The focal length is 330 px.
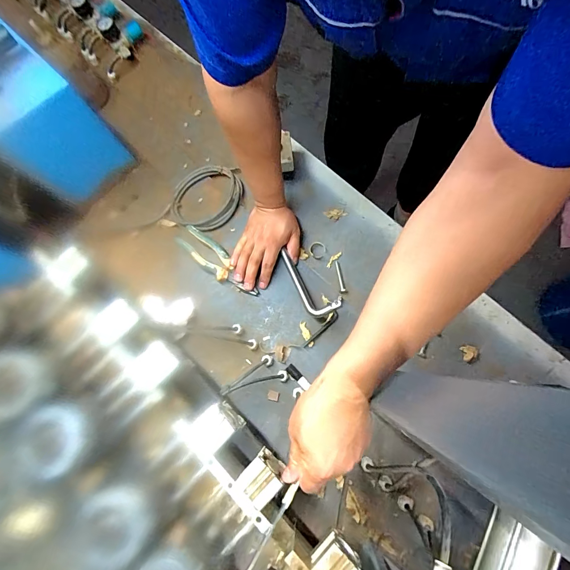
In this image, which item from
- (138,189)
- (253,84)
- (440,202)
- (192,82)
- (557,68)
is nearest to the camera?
(557,68)

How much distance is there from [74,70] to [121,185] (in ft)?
0.813

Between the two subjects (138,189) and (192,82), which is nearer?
(138,189)

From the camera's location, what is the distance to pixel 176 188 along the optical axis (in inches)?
27.67

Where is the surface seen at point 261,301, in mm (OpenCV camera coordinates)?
(-45, 32, 641)

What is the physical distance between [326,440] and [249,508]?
153mm

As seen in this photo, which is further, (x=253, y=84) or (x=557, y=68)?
(x=253, y=84)

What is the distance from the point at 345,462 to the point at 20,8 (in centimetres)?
139.3

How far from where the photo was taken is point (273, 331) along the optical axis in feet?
2.045

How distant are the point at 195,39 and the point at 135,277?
0.428m

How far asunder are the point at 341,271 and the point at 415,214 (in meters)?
0.335

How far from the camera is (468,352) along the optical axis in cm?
58.7

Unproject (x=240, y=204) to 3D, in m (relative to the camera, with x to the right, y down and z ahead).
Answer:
(-0.093, -0.166, 0.688)

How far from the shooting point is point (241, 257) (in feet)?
2.056

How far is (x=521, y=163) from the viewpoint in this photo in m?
0.243

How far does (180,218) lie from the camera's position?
681 mm

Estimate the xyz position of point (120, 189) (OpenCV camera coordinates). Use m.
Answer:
(-0.351, -0.203, 0.707)

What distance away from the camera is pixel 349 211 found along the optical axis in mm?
681

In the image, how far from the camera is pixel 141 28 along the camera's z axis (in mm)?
815

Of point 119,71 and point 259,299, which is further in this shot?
point 119,71

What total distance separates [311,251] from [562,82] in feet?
1.536

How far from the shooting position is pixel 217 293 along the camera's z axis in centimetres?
66.2

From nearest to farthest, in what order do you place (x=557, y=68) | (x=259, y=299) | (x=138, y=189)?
(x=557, y=68)
(x=259, y=299)
(x=138, y=189)
